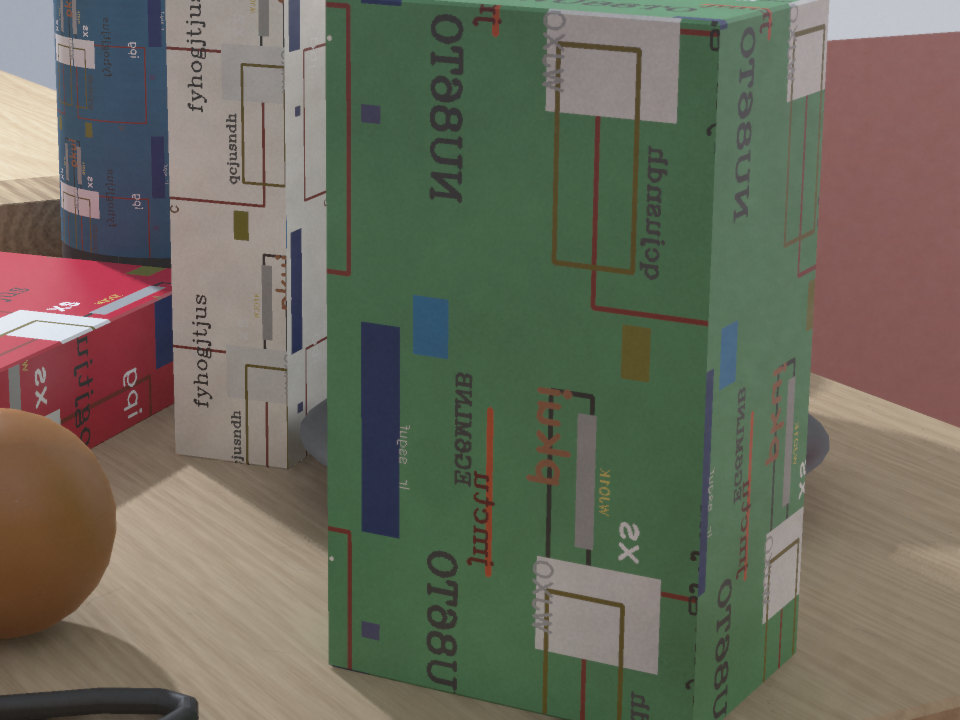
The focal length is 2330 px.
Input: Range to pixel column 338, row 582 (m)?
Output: around 0.557m
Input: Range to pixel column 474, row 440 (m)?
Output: around 0.530m
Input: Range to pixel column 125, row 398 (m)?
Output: around 0.749m
